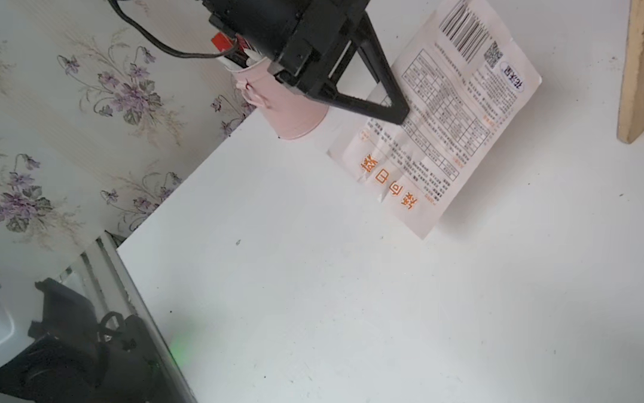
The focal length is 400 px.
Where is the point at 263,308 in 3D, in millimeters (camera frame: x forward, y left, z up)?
(450, 60, -111)

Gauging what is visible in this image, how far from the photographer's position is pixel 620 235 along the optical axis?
30.1 cm

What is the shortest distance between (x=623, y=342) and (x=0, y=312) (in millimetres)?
467

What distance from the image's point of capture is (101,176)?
2.229ft

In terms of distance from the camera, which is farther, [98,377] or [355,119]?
[98,377]

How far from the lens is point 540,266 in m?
0.321

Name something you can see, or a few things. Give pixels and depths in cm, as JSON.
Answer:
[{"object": "white seed bag", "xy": [454, 129], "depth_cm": 32.9}]

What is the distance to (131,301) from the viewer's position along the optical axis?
1.878 ft

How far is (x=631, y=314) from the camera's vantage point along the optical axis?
10.45 inches

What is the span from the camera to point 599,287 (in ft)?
0.943

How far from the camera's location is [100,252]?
2.224 feet

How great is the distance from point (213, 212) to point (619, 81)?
520 millimetres

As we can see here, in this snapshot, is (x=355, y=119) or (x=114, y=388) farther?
(x=114, y=388)

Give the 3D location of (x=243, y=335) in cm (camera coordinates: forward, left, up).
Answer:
(44.4, 8.1, -13.6)

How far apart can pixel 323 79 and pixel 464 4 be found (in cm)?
13.1

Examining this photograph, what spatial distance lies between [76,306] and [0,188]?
303 mm

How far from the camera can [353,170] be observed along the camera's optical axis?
321mm

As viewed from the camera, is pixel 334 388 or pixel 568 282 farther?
pixel 334 388
